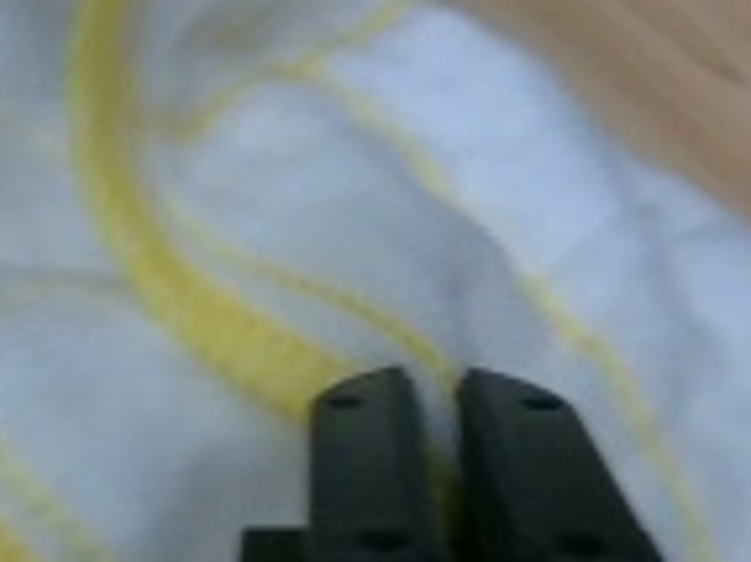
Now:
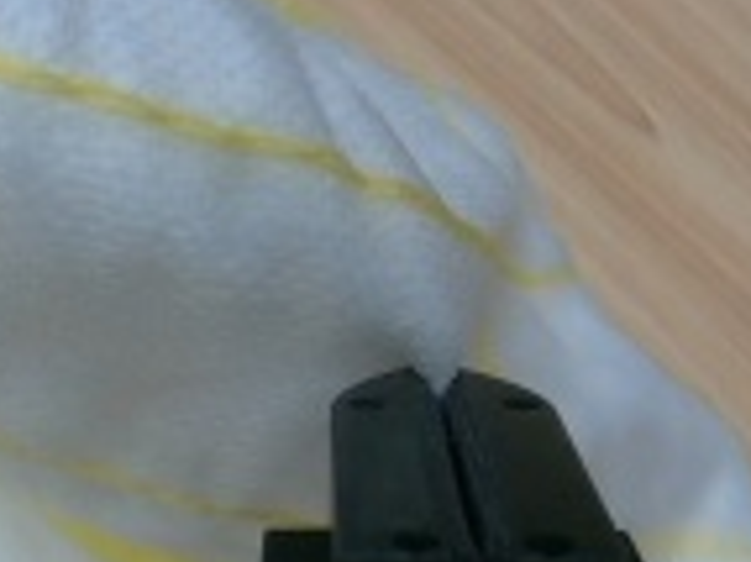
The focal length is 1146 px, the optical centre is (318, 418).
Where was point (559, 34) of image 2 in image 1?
out of view
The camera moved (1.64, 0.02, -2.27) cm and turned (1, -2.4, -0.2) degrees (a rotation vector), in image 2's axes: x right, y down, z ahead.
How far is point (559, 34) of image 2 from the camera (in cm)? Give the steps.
Same point in image 1: out of view, so can't triangulate
Depth by eye ≈ 21.7 cm
